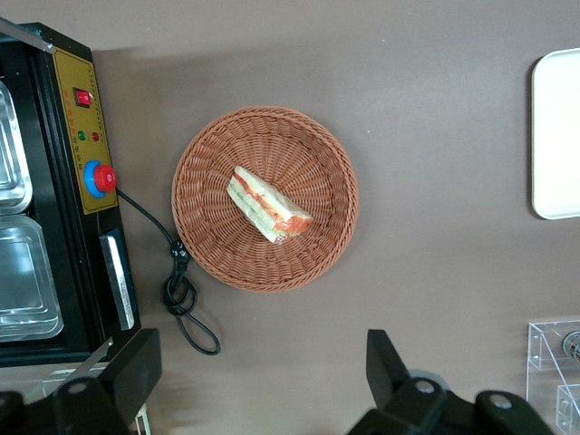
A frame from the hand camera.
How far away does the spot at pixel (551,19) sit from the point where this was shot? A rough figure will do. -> 54 centimeters
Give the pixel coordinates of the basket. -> (213,222)
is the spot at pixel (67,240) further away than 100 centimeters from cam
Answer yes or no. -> No
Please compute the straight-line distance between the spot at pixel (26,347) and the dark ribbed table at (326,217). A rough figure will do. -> Not in the image
